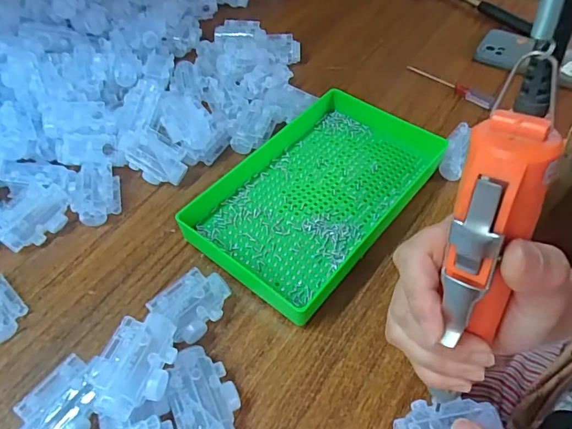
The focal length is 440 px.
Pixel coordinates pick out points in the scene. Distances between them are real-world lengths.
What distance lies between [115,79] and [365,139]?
11.60 inches

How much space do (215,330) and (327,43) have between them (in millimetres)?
445

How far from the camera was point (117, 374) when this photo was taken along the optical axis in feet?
0.976

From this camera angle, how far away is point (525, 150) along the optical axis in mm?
162

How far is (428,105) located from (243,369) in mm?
386

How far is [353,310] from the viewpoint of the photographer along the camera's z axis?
0.378 metres

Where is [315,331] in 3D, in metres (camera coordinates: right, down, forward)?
(0.025, 0.097, 0.367)

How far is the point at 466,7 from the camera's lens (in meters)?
0.666

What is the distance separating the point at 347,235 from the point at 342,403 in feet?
0.474

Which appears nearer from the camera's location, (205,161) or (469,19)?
(205,161)

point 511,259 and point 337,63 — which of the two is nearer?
point 511,259

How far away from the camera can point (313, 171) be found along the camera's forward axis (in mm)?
458

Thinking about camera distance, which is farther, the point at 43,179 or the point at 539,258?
the point at 43,179

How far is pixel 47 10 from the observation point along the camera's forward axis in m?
0.542

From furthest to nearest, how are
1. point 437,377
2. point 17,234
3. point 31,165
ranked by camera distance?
point 31,165 → point 17,234 → point 437,377

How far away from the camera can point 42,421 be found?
30.1 cm

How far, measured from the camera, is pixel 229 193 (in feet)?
1.443

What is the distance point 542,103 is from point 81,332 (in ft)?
1.183

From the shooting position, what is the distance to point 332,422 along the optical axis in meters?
0.324

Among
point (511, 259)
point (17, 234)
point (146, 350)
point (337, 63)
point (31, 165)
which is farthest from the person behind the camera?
point (337, 63)

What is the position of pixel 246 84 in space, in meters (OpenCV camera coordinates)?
(-0.047, -0.155, 0.526)

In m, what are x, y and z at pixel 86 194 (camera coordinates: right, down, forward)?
(-0.191, -0.019, 0.422)

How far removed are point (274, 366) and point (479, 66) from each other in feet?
1.557
